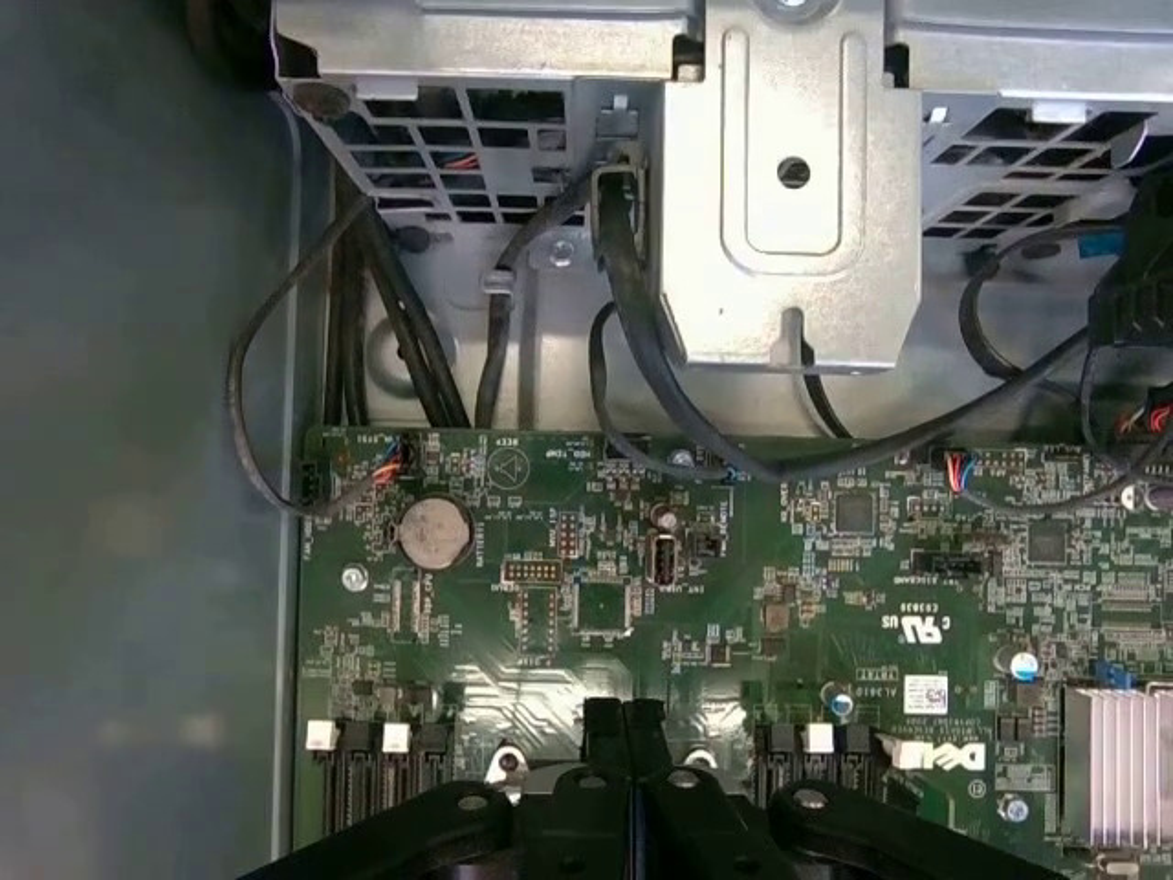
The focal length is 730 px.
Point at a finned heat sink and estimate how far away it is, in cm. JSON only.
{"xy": [1118, 759], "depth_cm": 20.3}
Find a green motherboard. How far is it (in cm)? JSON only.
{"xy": [605, 552], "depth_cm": 21.3}
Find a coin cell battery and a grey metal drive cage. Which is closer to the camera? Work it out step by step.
Coin cell battery: pixel (435, 528), depth ≈ 20.6 cm
Grey metal drive cage: pixel (792, 184), depth ≈ 13.4 cm
Compare the depths: 13.4 < 20.6
Closer: grey metal drive cage
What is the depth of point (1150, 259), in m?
0.158
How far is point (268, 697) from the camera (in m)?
0.198
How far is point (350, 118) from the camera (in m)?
0.154
